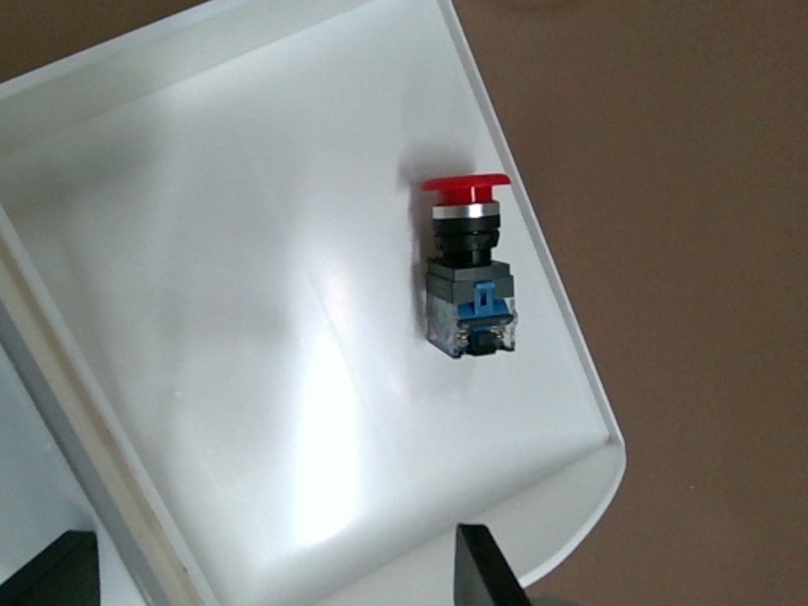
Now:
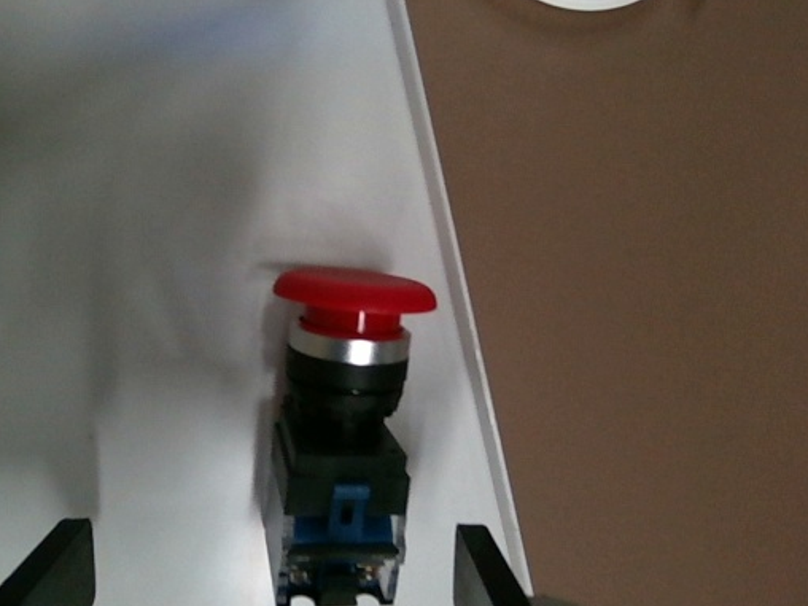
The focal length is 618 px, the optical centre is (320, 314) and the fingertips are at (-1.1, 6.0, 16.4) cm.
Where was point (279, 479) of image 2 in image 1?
[440, 293]
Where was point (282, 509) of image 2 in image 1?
[448, 304]
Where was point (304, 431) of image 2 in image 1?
[453, 259]
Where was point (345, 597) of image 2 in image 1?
[489, 347]
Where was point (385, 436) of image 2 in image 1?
[493, 260]
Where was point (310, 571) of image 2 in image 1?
[468, 336]
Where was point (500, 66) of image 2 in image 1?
[501, 41]
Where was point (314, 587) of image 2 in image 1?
[470, 346]
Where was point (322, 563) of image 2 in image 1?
[473, 331]
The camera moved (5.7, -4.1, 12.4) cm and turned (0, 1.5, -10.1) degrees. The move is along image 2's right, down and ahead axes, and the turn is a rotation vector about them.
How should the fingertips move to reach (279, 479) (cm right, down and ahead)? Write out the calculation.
Match in image 1: (440, 293)
Lens distortion: small
Corrected for the turn = (440, 293) rotated by (0, -1.5, 10.1) degrees = (425, 313)
Parallax in y = 313 − 479 = -166 px
Pixels from centre = 313 − 314 = -1 px
Depth = (focal length × move down − pixels from centre × move ahead) ÷ parallax = (618 × (-4.1) − (-1) × 12.4) ÷ (-166) = (-2533.8 − (-12.4)) ÷ (-166) = -2521.4 ÷ (-166) = 15.2 cm
Right of the camera = (x − centre x) × depth ÷ focal length = (279 − 320) × 15.2 ÷ 618 = -1.0 cm
Down from the camera = (y − centre y) × depth ÷ focal length = (479 − 314) × 15.2 ÷ 618 = 4.1 cm
From the fingertips = (right, down, depth) − fingertips = (-1.0, 4.1, 15.2) − (-1.1, 6.0, 16.4) = (0.1, -1.9, -1.2) cm
Between the fingers? no
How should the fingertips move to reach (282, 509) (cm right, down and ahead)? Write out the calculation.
Match in image 1: (448, 304)
Lens distortion: small
Corrected for the turn = (448, 304) rotated by (0, -1.5, 10.1) degrees = (431, 325)
Parallax in y = 325 − 509 = -184 px
Pixels from centre = 325 − 314 = 11 px
Depth = (focal length × move down − pixels from centre × move ahead) ÷ parallax = (618 × (-4.1) − 11 × 12.4) ÷ (-184) = (-2533.8 − 136.4) ÷ (-184) = -2670.2 ÷ (-184) = 14.5 cm
Right of the camera = (x − centre x) × depth ÷ focal length = (282 − 320) × 14.5 ÷ 618 = -0.9 cm
Down from the camera = (y − centre y) × depth ÷ focal length = (509 − 314) × 14.5 ÷ 618 = 4.6 cm
From the fingertips = (right, down, depth) − fingertips = (-0.9, 4.6, 14.5) − (-1.1, 6.0, 16.4) = (0.2, -1.4, -1.9) cm
Between the fingers? maybe
